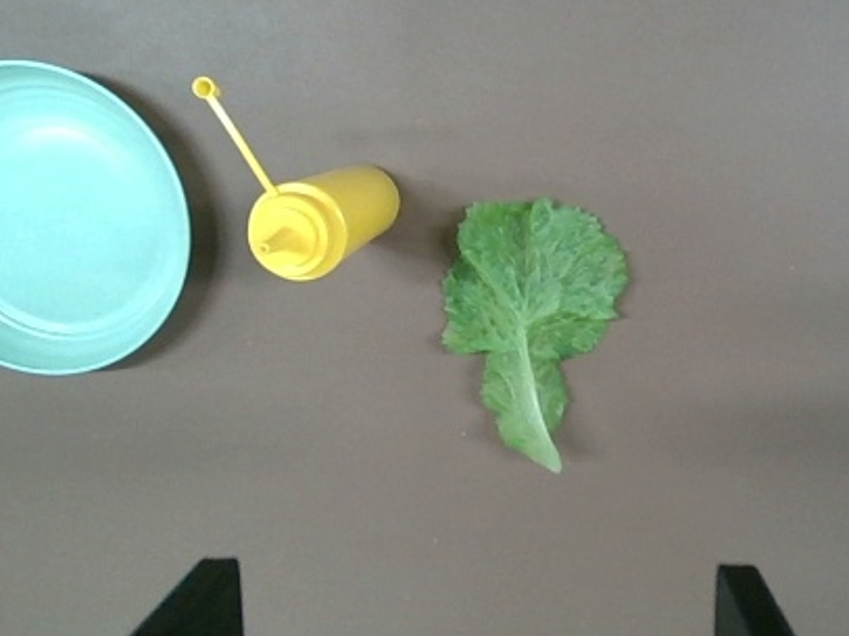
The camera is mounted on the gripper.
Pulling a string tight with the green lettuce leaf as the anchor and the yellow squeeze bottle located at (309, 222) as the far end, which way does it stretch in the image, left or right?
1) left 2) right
1) left
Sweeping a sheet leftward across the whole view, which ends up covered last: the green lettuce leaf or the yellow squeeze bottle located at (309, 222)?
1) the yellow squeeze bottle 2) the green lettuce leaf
1) the yellow squeeze bottle
